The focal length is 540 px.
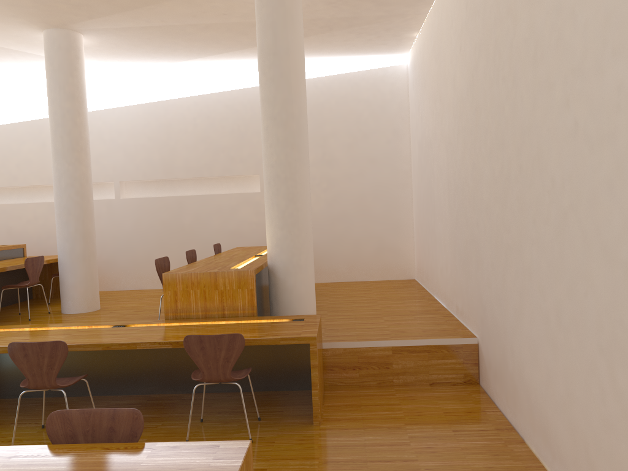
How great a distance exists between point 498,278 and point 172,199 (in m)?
5.61

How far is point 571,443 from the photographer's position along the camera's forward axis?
2.58m

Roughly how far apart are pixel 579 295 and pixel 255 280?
261cm

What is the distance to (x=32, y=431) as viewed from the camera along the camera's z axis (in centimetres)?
377

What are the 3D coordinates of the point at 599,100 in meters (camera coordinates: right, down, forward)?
(1.14, -0.54, 2.17)

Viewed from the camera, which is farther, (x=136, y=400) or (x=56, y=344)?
(x=136, y=400)

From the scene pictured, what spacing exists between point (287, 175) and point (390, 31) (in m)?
2.89

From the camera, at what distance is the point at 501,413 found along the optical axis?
12.2ft

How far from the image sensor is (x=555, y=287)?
2.71 meters

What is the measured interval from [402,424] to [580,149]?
212 cm

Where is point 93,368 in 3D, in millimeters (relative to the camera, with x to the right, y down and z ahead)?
(-1806, 1088, 4456)

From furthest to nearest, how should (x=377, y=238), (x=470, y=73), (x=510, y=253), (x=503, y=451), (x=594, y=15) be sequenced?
1. (x=377, y=238)
2. (x=470, y=73)
3. (x=510, y=253)
4. (x=503, y=451)
5. (x=594, y=15)

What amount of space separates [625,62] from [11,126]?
8.48 metres

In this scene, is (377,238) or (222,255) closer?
(222,255)

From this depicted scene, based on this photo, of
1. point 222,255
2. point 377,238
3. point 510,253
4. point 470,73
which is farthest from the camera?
point 377,238

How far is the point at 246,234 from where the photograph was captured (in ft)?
26.5

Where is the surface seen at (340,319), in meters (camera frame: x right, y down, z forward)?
(0.25, 0.82, 5.27)

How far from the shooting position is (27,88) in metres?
8.27

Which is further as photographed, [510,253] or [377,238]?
[377,238]

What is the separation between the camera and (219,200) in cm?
808

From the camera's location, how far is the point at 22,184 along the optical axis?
8.22 metres

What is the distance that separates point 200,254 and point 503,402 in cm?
541

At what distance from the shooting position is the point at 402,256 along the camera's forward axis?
7.98 meters
